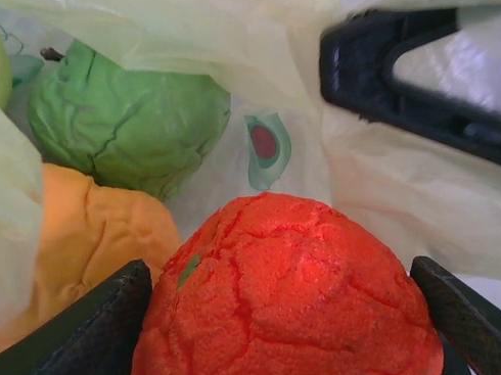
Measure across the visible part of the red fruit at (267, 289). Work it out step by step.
Real span: about 5.7 cm
Edge pixels: (154, 289), (419, 289)
Span in the image = 419 - 154 = 265 px
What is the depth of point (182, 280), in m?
0.083
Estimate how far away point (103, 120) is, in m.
0.122
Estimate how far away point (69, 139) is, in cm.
12.2
